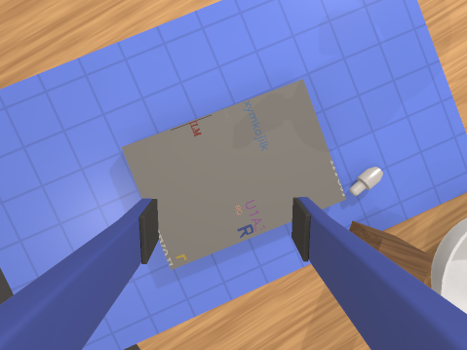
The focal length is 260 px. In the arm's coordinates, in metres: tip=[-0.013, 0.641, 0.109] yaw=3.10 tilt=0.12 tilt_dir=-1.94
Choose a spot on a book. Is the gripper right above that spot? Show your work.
Book: at (234, 173)
Where the gripper would land: (220, 177)
Gap right in the image ≈ 0.013 m
Gap up in the image ≈ 0.005 m
Image right, in the arm's axes = (cos(yaw), sin(yaw)) = (cos(3.10), sin(3.10)) = (-0.999, 0.042)
Image up, in the arm's axes = (-sin(yaw), cos(yaw)) = (-0.042, -0.999)
Move = gap right × image right + gap up × image up = 0.013 × (-0.999, 0.042) + 0.005 × (-0.042, -0.999) = (-0.013, -0.004) m
New position = tip + move = (-0.013, 0.641) + (-0.013, -0.004) = (-0.026, 0.637) m
Length of the move = √((-0.013)² + (-0.004)²) = 0.014 m
Lined up (within 0.02 m)? 0.014 < 0.02, so yes
